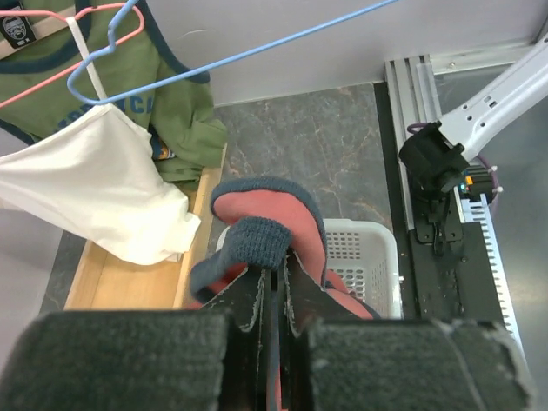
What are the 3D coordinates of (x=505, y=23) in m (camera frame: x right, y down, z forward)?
(0.442, -0.348, 0.636)

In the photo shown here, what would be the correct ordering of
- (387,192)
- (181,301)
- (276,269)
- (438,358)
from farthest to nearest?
(387,192) > (181,301) > (276,269) > (438,358)

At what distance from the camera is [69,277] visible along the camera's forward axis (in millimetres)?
710

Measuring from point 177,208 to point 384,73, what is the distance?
518mm

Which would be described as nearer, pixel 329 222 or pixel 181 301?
pixel 329 222

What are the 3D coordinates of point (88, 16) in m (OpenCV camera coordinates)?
(-0.219, -0.224, 0.402)

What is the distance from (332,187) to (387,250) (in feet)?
0.678

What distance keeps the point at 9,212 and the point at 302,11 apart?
68.3 cm

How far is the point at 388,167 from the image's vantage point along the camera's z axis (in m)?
0.628

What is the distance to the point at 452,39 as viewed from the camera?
2.205ft

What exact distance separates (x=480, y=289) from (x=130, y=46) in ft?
1.978

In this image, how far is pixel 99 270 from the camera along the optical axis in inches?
26.82

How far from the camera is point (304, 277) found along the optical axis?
0.334 ft

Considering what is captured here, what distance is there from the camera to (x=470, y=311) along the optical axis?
19.51 inches

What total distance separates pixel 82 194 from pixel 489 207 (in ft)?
2.178

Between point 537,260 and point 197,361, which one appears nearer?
point 197,361

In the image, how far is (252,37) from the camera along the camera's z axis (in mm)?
681

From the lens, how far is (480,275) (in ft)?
1.675

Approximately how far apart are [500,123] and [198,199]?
49.1cm

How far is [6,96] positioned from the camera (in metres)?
0.464

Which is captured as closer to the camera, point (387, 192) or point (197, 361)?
point (197, 361)

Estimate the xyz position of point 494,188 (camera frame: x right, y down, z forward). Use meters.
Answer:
(0.366, -0.028, 0.554)

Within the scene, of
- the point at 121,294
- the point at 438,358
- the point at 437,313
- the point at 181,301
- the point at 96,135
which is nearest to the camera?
the point at 438,358
